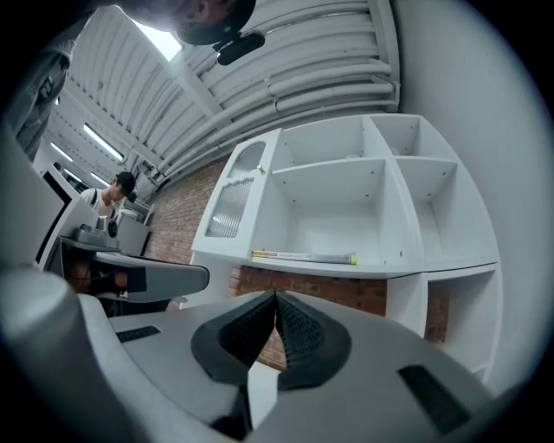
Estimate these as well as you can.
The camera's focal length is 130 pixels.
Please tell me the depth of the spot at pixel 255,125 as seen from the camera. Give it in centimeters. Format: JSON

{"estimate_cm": 114.7}

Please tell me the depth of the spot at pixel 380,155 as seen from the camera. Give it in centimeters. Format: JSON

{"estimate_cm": 33.5}

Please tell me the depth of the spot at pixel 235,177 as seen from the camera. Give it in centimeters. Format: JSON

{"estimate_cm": 53.5}

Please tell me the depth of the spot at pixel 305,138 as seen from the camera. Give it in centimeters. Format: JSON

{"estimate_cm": 59.3}

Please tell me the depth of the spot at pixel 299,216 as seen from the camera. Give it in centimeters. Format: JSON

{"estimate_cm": 62.2}

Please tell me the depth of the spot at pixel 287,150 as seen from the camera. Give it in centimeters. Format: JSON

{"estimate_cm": 63.4}

